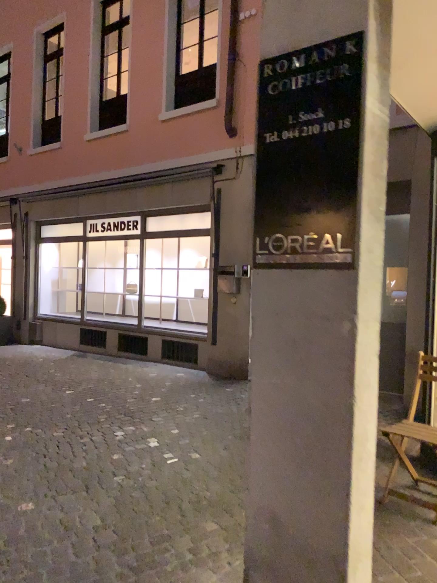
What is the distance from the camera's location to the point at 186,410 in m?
4.99

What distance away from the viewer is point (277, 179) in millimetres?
1479

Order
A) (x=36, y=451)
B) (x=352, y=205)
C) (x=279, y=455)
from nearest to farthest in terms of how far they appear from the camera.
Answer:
(x=352, y=205) → (x=279, y=455) → (x=36, y=451)

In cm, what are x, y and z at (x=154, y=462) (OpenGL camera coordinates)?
(-47, -131, -357)

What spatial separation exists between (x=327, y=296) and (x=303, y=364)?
0.72 feet

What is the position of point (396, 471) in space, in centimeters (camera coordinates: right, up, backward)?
(115, -120, -311)

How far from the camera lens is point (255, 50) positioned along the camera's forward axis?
1.59 metres

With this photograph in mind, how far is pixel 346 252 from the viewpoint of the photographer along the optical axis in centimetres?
135

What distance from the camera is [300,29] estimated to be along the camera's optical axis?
4.75 ft

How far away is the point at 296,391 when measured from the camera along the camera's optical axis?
144 cm

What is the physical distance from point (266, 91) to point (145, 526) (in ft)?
7.53

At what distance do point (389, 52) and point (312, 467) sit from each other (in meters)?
1.56

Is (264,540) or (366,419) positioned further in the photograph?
(264,540)

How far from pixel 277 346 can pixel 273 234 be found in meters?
0.34

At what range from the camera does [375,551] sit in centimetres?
227

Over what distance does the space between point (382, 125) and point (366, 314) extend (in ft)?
1.75

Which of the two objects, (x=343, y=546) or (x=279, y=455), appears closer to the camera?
(x=343, y=546)

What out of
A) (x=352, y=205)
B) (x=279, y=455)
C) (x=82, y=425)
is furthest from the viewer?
(x=82, y=425)

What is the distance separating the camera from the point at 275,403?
1.48m

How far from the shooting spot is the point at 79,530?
2.59 metres

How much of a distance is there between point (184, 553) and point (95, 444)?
181cm

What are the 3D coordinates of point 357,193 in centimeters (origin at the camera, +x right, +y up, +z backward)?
(38, 25, -133)
